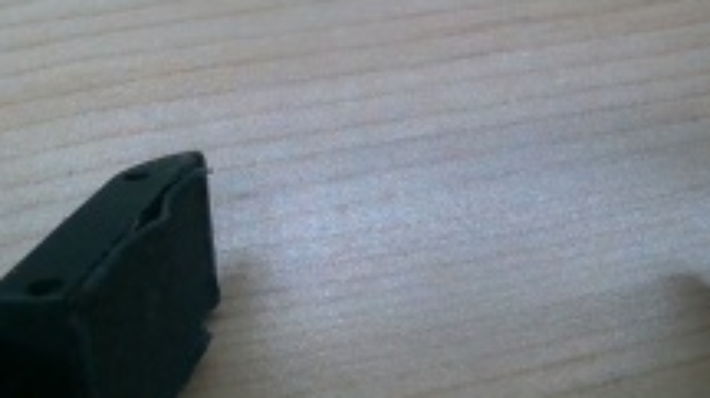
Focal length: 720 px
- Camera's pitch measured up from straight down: 26 deg
